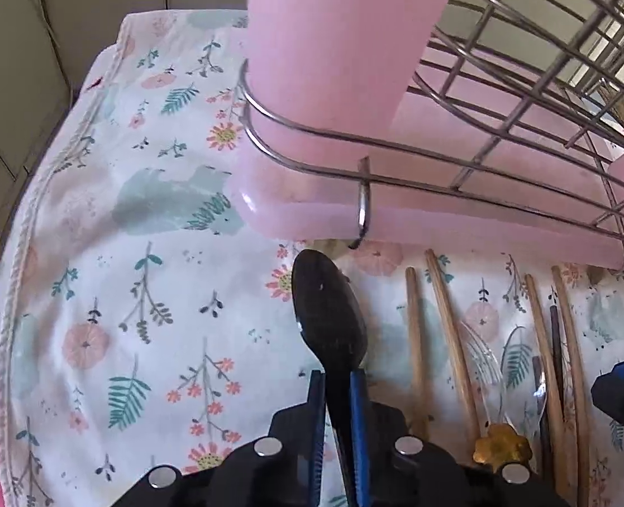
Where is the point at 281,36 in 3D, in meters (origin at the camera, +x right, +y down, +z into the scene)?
(-0.010, -0.062, 0.083)

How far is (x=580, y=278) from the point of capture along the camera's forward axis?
17.2 cm

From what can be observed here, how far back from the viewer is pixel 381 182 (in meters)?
0.131

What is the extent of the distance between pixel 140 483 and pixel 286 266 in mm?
109

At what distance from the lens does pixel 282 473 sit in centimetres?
6.8

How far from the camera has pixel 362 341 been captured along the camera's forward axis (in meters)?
0.125

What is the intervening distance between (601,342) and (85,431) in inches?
11.02

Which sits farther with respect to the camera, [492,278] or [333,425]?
[492,278]

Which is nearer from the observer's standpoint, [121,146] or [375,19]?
[375,19]

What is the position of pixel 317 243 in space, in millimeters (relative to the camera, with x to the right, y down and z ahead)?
(3, -5, 161)

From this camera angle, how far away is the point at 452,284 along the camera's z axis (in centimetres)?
15.4

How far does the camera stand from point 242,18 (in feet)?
0.690

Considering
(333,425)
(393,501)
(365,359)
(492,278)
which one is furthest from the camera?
(492,278)

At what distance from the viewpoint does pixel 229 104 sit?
189mm

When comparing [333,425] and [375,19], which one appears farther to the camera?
[333,425]

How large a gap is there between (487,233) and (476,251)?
0.93 inches

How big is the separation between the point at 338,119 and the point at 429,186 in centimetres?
4.8

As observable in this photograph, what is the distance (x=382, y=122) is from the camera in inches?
4.56

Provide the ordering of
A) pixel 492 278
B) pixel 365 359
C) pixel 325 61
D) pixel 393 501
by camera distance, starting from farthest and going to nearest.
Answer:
pixel 492 278, pixel 365 359, pixel 325 61, pixel 393 501

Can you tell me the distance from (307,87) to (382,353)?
10.5 centimetres

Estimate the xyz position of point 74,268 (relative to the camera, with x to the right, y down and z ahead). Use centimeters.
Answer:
(-11.3, 0.3, 13.6)

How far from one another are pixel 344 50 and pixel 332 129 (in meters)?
0.032

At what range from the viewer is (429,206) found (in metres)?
0.135
